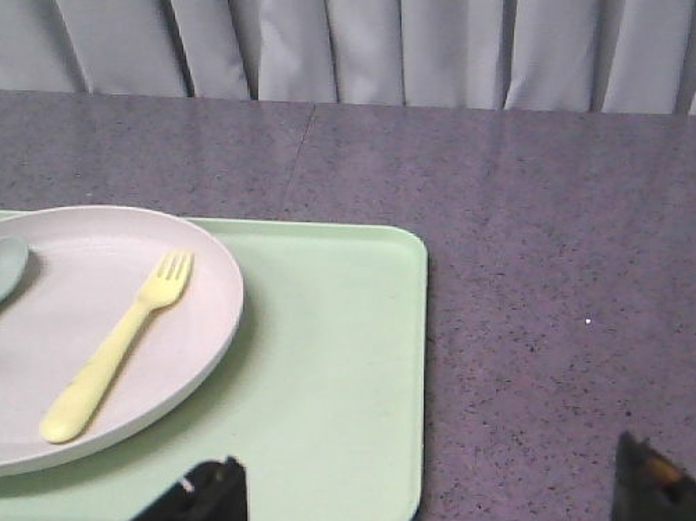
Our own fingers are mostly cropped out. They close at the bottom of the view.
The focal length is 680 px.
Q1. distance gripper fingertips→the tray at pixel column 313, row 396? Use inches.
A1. 11.0

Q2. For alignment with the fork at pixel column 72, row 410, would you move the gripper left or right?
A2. left

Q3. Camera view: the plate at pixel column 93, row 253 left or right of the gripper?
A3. left

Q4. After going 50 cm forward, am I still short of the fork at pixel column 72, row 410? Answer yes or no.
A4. No.

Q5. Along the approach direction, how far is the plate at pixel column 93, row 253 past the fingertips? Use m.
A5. 0.370

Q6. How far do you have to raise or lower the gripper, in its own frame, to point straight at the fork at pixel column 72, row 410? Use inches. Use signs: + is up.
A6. -4.3

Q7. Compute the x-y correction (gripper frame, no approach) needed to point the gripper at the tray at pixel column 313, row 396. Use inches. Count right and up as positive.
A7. [-2.4, -4.3]

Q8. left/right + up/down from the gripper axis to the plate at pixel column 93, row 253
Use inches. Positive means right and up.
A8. [-9.0, -2.2]

